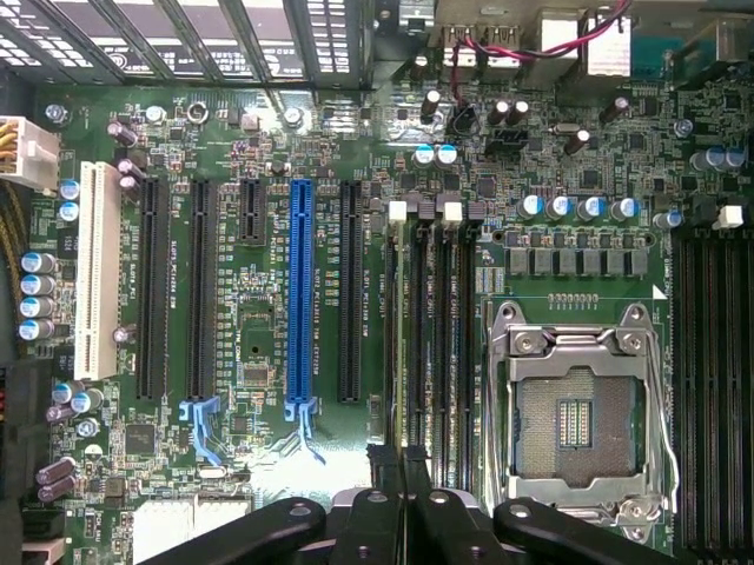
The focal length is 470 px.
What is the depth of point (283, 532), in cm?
8.5
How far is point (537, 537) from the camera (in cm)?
8.7
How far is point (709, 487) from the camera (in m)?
0.20
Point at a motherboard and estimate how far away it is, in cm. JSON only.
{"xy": [304, 277], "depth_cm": 19.3}
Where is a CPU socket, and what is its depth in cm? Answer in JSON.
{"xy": [577, 417], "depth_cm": 19.5}
